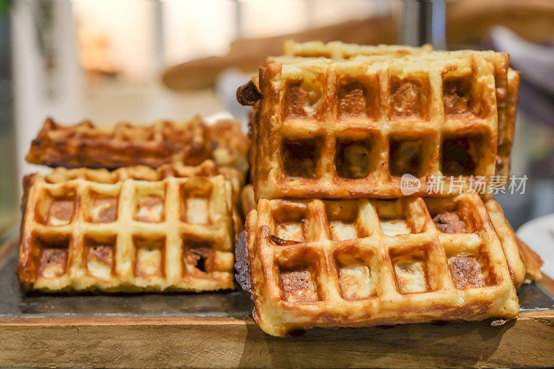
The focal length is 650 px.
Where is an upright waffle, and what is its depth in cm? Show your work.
Position in the image: (375, 264)
Edge pixels: (248, 264), (506, 266)
Apparent size = sqrt((506 - 248)^2 + (266 - 264)^2) = 258 px
True size ≈ 11.5 cm
Distance = focal length * true size / apparent size = 650 * 11.5 / 258 = 29.0 cm
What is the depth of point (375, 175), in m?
0.31
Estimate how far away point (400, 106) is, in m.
0.32
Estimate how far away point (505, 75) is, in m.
0.31
